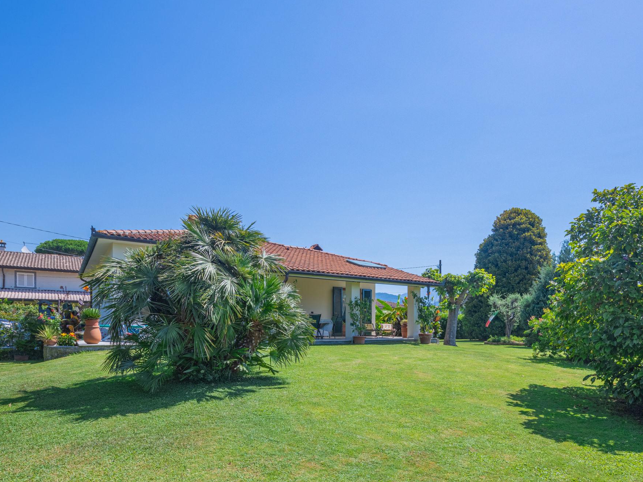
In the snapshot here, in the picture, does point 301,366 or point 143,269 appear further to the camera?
point 301,366

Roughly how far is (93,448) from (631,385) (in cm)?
786

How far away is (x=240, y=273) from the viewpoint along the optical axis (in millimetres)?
8246

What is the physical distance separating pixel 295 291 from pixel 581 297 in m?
5.81

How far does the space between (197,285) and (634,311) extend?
732cm

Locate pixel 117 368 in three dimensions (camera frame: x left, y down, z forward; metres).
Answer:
(3.89, 2.43, 8.01)

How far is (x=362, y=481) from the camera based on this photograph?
3944 millimetres

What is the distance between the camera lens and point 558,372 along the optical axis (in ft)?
37.0

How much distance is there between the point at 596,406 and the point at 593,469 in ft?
12.4

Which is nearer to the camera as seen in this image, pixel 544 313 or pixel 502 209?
pixel 544 313

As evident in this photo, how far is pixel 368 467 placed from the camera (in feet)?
14.0

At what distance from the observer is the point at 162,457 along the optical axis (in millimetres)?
4554

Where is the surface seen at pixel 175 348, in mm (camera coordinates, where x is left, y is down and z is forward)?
(2651, 1956, 7557)

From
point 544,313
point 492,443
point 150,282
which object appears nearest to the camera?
point 492,443

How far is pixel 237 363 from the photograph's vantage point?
870cm

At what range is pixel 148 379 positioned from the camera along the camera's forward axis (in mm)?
7600

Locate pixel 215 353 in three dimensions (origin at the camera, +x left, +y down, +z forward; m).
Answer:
(2.05, 2.18, 8.03)

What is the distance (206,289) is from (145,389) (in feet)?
7.28

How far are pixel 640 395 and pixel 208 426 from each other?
21.9 ft

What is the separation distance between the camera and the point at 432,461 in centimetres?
441

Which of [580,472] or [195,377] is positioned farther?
[195,377]

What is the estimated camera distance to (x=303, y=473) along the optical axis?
4.11m

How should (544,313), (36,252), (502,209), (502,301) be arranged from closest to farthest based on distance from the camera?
(544,313) → (502,301) → (502,209) → (36,252)
